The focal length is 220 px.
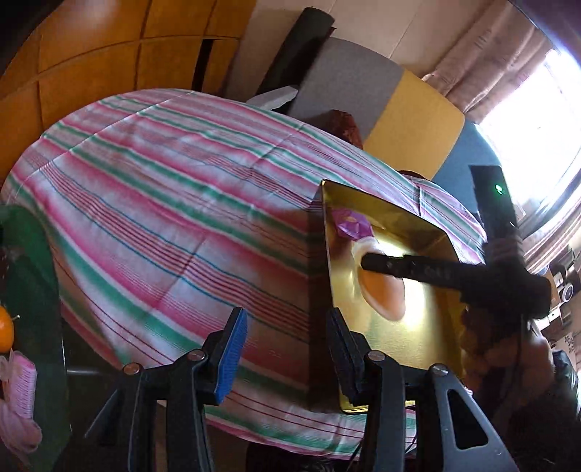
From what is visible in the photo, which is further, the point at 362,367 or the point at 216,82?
the point at 216,82

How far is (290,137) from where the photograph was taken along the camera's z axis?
1.451 ft

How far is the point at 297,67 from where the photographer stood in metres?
0.781

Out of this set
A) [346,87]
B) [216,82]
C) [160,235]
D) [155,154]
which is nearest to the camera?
[160,235]

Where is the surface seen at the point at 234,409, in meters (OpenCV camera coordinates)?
(-0.043, 0.131, 0.151)

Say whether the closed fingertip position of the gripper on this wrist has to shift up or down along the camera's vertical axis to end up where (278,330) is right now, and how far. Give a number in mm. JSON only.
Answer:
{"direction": "down", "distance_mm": 39}

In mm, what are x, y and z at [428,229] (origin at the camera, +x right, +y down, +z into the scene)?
(262, -44, 349)

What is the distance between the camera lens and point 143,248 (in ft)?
0.662

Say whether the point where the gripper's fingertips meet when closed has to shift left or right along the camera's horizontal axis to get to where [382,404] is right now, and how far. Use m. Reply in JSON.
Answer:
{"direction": "right", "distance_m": 0.030}

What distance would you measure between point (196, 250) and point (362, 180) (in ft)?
1.192

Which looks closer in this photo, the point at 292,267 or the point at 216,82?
the point at 292,267

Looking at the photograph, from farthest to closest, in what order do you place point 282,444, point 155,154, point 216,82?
point 216,82, point 155,154, point 282,444

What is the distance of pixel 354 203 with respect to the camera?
0.323 m

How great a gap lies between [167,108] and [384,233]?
1.762 ft

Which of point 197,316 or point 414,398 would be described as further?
point 197,316

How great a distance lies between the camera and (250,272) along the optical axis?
0.762ft

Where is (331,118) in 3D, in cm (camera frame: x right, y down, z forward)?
(20.2, -59.3, 83.7)

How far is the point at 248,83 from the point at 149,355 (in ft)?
4.741

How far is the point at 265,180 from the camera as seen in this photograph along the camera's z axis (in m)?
0.328

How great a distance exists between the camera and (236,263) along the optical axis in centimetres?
23.3

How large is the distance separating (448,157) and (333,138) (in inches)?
29.71

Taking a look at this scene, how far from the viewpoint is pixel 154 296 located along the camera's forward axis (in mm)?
179

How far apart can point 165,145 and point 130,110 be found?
8.66 inches

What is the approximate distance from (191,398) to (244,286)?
0.166 meters

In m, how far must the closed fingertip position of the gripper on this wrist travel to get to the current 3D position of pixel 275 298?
0.096

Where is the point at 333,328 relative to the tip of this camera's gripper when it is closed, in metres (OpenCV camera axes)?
(0.023, 0.000, -0.032)

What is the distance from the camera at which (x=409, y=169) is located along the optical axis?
89.3 centimetres
